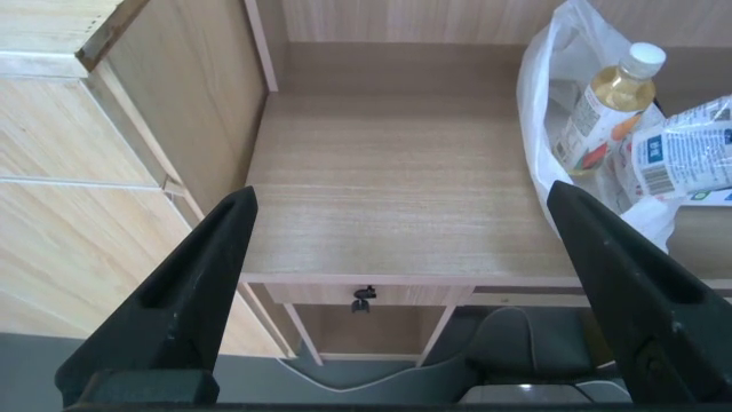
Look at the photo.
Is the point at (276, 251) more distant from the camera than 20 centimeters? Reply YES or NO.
YES
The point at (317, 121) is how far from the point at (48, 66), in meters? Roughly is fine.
Estimated: 0.36 meters.
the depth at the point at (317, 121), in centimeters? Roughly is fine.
Estimated at 58 centimeters.
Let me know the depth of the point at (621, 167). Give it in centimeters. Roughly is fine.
The depth is 51 centimeters.
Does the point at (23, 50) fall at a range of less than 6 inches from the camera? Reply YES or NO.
NO
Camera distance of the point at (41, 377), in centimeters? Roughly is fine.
106 centimeters.
